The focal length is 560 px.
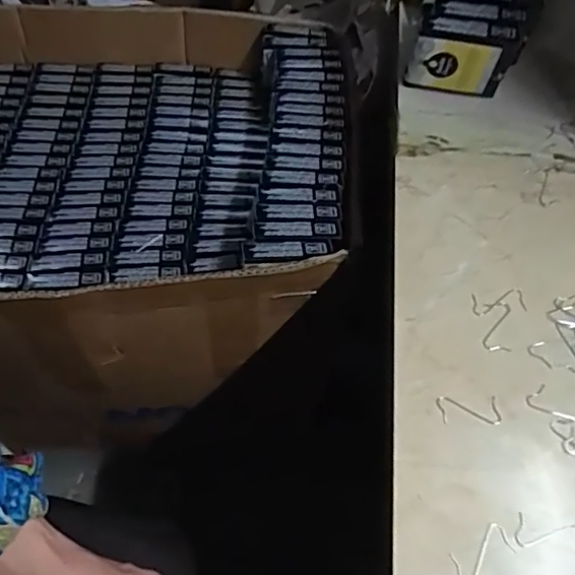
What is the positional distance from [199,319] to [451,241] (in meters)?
0.214

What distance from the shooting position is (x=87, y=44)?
0.718 meters

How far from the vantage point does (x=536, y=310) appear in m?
0.376

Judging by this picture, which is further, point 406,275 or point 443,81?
point 443,81

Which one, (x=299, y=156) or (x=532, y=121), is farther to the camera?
(x=299, y=156)

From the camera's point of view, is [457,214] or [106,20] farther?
[106,20]

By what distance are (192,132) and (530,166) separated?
36.3 cm

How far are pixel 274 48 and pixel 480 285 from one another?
1.320ft

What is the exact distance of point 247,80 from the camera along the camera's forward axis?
0.683 m

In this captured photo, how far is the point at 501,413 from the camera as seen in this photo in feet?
1.108

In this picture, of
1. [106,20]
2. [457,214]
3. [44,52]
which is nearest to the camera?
[457,214]

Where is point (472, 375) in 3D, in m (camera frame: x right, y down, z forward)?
(0.111, 0.053, 0.348)

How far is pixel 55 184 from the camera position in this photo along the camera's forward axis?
0.571m

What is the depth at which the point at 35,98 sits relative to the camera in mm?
647

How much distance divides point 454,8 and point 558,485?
348mm

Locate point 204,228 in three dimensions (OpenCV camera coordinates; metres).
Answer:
(-0.081, -0.057, 0.544)

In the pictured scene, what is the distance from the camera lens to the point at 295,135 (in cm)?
54.8

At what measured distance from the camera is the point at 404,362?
0.350 m

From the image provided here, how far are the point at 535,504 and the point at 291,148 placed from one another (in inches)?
14.09

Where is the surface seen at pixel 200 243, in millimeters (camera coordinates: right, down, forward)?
(-83, -42, 529)

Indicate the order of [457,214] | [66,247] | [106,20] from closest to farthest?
1. [457,214]
2. [66,247]
3. [106,20]

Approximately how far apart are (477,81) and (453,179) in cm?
9.3

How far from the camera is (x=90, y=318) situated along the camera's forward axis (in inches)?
17.59
